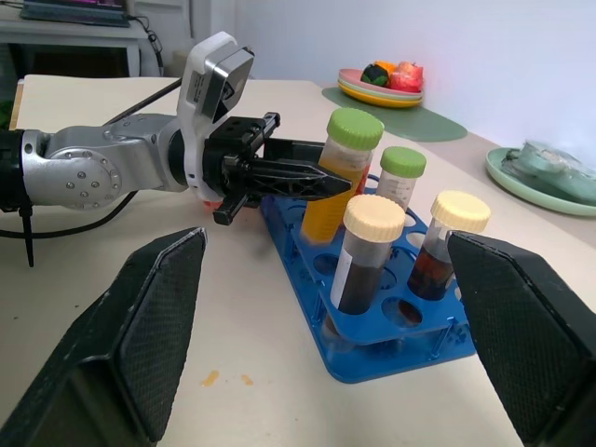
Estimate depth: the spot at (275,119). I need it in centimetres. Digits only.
33.1
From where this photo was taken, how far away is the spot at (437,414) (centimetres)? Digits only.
23.3
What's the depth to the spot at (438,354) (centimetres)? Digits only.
26.2
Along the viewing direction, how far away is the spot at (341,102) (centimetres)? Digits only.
79.3
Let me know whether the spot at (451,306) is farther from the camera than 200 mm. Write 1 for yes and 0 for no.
1
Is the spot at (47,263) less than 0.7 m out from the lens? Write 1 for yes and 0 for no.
1
